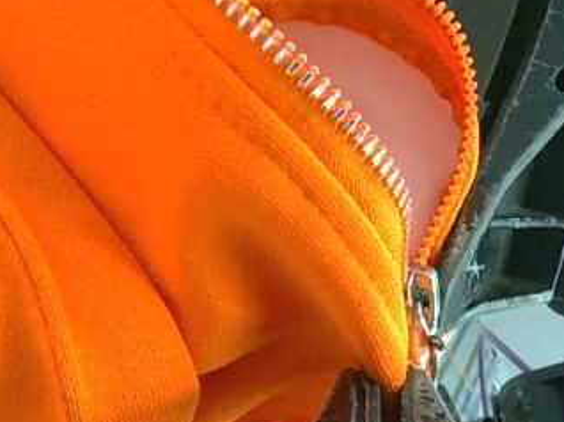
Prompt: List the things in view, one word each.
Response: Fabric, zipper, slider, gripper

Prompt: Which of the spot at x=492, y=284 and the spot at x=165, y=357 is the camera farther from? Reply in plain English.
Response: It would be the spot at x=492, y=284.

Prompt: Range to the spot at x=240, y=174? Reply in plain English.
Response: Somewhere near 11.8 centimeters.

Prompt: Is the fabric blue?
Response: No, the fabric is orange.

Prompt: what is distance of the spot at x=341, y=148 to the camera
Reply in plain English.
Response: Roughly 11.7 centimeters from the viewpoint.

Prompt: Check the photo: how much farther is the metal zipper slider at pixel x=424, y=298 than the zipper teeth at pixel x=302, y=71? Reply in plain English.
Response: Approximately 2.7 centimeters.

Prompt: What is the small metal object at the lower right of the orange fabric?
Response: A zipper slider

